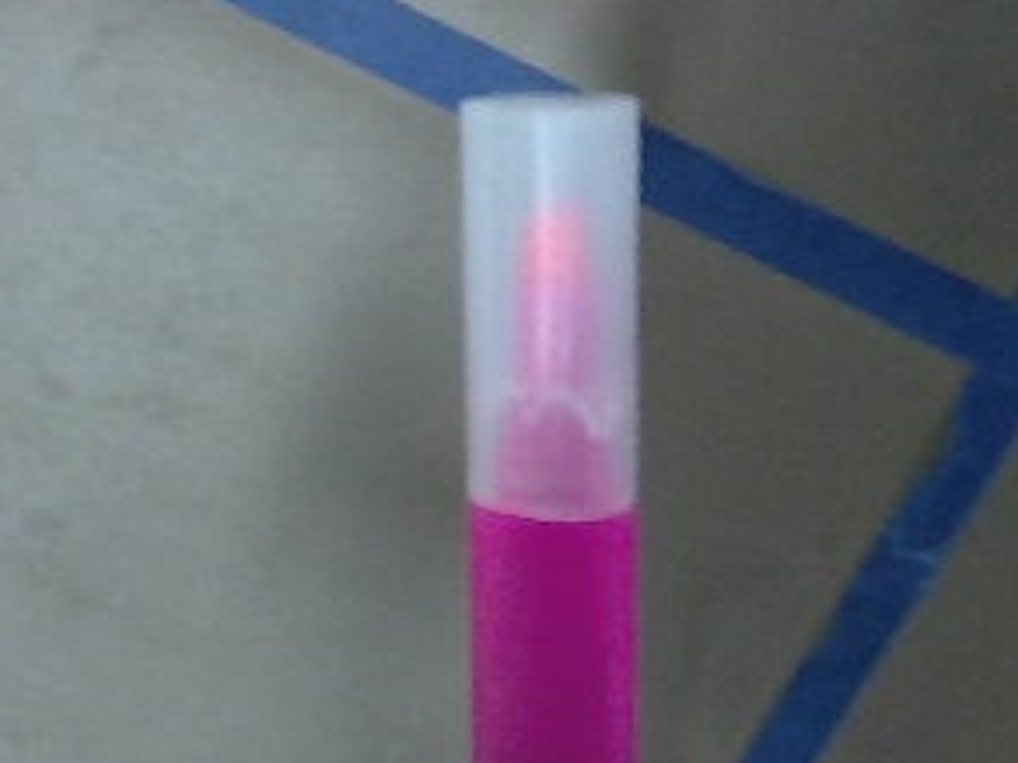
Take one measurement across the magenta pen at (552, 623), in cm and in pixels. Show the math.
Real span ≈ 1.5 cm
Edges: (474, 623), (634, 623)
Apparent span = 634 − 474 = 160 px
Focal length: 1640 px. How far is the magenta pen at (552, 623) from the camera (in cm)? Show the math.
Depth = focal length × real span / apparent span = 1640 × 1.5 / 160 = 15.4 cm
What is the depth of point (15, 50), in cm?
21.9
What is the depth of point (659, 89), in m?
0.219
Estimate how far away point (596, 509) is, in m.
0.152
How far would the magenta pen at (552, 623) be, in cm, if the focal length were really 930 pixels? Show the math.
Depth = focal length × real span / apparent span = 930 × 1.5 / 160 = 8.7 cm
